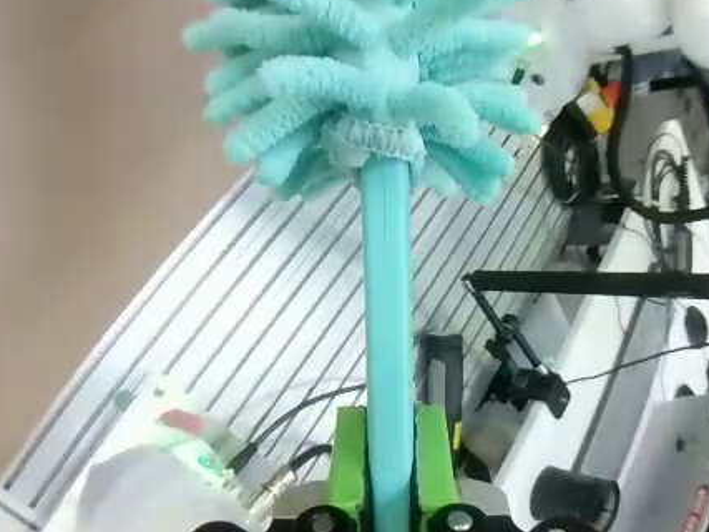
Any idea how far the surface at (283, 386) is from the fluffy teal duster at (357, 32)? (in m) Tell me briefly.
=> Estimated: 0.565 m.
Of the two, the surface at (283, 386) and the surface at (394, 449), which is closest to the camera? Answer in a sentence.
=> That's the surface at (394, 449).
farther from camera: the fluffy teal duster at (357, 32) than the surface at (683, 463)?
=> no
distance camera the surface at (671, 138)
(in m) Tell me briefly.
=> Maybe 1.032 m.
Any idea how far the surface at (671, 138) is from the surface at (243, 482)? (in m) Answer in a sentence.
=> It's about 0.974 m.
